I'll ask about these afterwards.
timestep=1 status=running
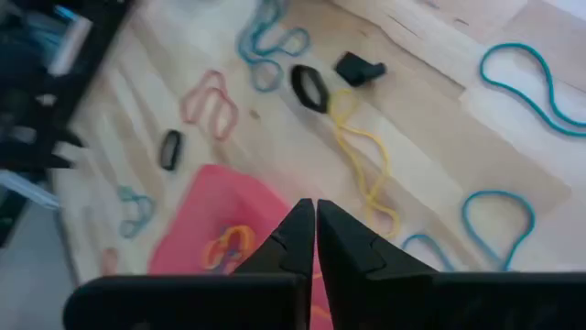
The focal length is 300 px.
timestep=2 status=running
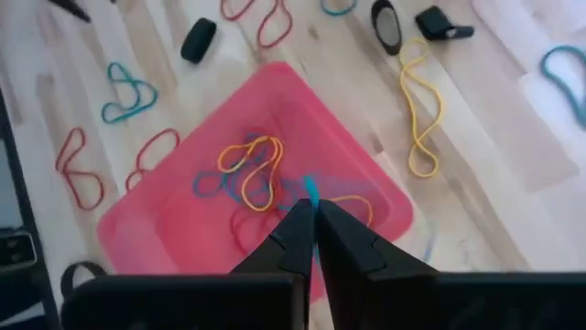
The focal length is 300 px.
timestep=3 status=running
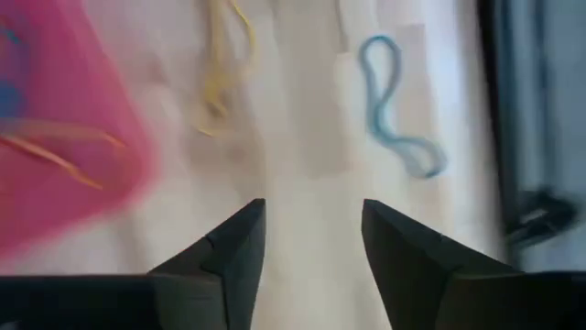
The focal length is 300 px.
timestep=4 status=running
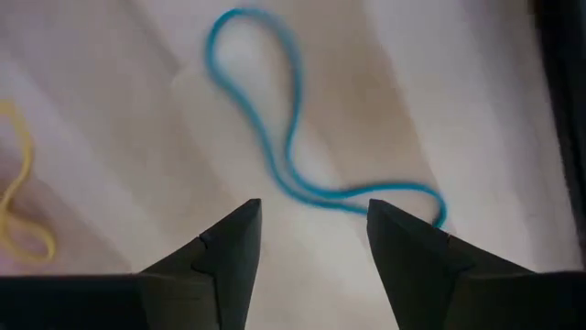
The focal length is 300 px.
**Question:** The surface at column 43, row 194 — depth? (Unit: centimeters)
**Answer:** 14.5

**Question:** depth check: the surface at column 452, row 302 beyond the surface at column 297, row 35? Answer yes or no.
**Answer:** No.

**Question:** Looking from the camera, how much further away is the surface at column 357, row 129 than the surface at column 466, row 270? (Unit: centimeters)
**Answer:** 6.9

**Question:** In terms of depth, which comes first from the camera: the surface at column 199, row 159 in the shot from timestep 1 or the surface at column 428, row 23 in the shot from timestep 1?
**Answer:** surface at column 428, row 23 in the shot from timestep 1

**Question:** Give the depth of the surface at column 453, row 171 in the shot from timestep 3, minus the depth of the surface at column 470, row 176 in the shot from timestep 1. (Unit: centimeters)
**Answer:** 5.8

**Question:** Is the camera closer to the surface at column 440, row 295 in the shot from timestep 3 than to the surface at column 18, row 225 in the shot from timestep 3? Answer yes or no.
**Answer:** Yes.

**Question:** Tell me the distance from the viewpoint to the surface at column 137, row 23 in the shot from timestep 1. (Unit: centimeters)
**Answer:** 51.3

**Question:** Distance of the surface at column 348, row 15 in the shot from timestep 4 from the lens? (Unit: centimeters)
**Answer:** 11.1

